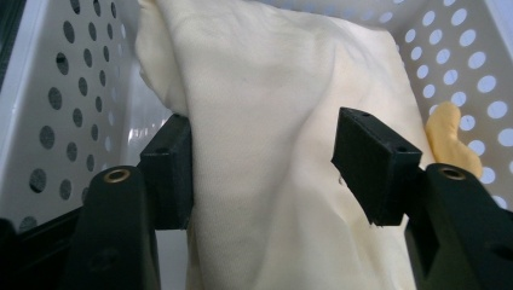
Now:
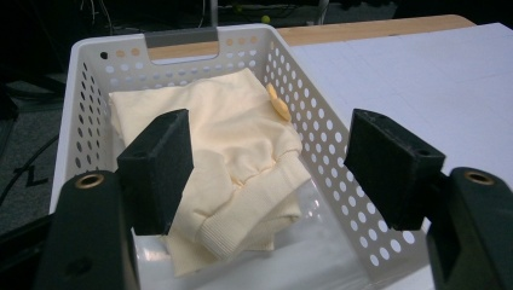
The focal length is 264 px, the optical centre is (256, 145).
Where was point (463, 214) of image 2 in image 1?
on the gripper
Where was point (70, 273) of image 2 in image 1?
on the gripper
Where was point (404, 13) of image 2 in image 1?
out of view
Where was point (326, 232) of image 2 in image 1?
out of view
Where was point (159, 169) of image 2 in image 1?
on the gripper
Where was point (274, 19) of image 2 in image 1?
out of view
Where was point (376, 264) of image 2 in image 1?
out of view
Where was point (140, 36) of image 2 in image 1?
out of view
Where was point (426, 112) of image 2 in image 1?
out of view
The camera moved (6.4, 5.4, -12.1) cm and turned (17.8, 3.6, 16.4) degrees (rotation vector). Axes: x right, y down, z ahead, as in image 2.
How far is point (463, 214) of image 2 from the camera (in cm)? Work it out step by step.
In image 1: it moves with the camera, so can't triangulate
Depth by eye ≈ 6.0 cm
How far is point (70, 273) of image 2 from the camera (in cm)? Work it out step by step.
In image 1: it moves with the camera, so can't triangulate
Depth by eye ≈ 4.7 cm
